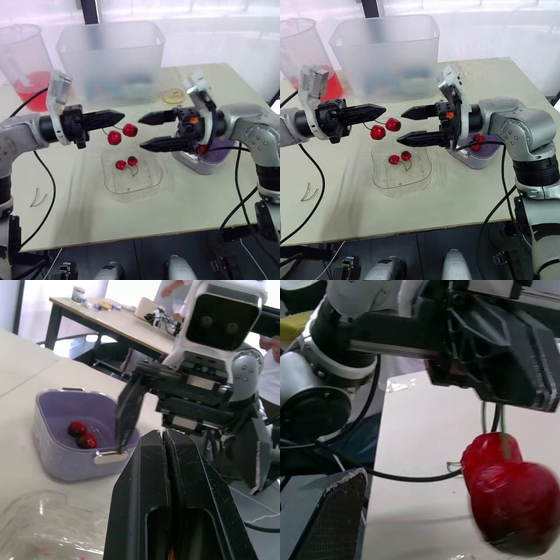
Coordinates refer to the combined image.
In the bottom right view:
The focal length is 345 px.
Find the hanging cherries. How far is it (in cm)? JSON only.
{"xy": [513, 501], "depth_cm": 9.3}
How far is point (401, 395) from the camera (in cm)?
64.9
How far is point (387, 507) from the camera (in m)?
0.40
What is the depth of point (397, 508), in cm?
40.0
